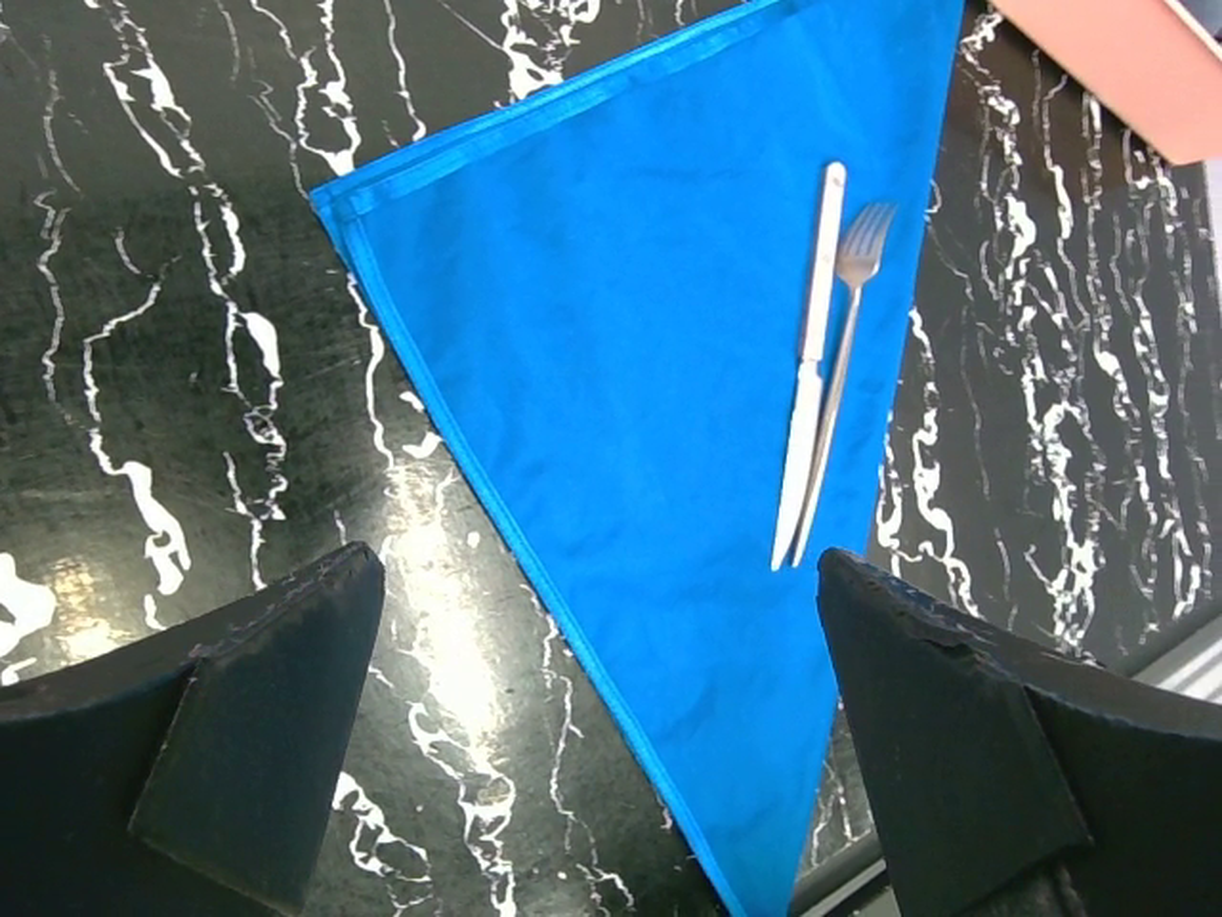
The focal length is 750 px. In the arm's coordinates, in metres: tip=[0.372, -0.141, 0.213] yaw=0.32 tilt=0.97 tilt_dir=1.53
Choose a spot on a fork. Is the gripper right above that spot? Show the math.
Fork: at (860, 256)
Where the gripper would land: (395, 514)
Gap right in the picture ≈ 0.253 m
Gap up in the picture ≈ 0.147 m
Picture right, in the arm's axes = (cos(yaw), sin(yaw)) = (cos(0.32), sin(0.32)) = (0.949, 0.315)
Picture up, in the arm's axes = (-sin(yaw), cos(yaw)) = (-0.315, 0.949)
Move = gap right * picture right + gap up * picture up = 0.253 * (0.949, 0.315) + 0.147 * (-0.315, 0.949) = (0.194, 0.219) m
New position = tip + move = (0.372, -0.141) + (0.194, 0.219) = (0.566, 0.078) m
Length of the move = sqrt(0.194^2 + 0.219^2) = 0.293 m
Lined up (within 0.02 m)? 0.293 >= 0.02, so no
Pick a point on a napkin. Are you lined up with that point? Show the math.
Napkin: at (579, 262)
Where the gripper would land: (395, 514)
Gap right in the picture ≈ 0.084 m
Gap up in the picture ≈ 0.122 m
Picture right, in the arm's axes = (cos(yaw), sin(yaw)) = (cos(0.32), sin(0.32)) = (0.949, 0.315)
Picture up, in the arm's axes = (-sin(yaw), cos(yaw)) = (-0.315, 0.949)
Move = gap right * picture right + gap up * picture up = 0.084 * (0.949, 0.315) + 0.122 * (-0.315, 0.949) = (0.041, 0.142) m
New position = tip + move = (0.372, -0.141) + (0.041, 0.142) = (0.413, 0.001) m
Length of the move = sqrt(0.041^2 + 0.142^2) = 0.148 m
Lined up (within 0.02 m)? 0.148 >= 0.02, so no
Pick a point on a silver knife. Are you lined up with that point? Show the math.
Silver knife: at (804, 425)
Where the gripper would land: (395, 514)
Gap right in the picture ≈ 0.226 m
Gap up in the picture ≈ 0.049 m
Picture right, in the arm's axes = (cos(yaw), sin(yaw)) = (cos(0.32), sin(0.32)) = (0.949, 0.315)
Picture up, in the arm's axes = (-sin(yaw), cos(yaw)) = (-0.315, 0.949)
Move = gap right * picture right + gap up * picture up = 0.226 * (0.949, 0.315) + 0.049 * (-0.315, 0.949) = (0.199, 0.118) m
New position = tip + move = (0.372, -0.141) + (0.199, 0.118) = (0.571, -0.023) m
Length of the move = sqrt(0.199^2 + 0.118^2) = 0.231 m
Lined up (within 0.02 m)? 0.231 >= 0.02, so no
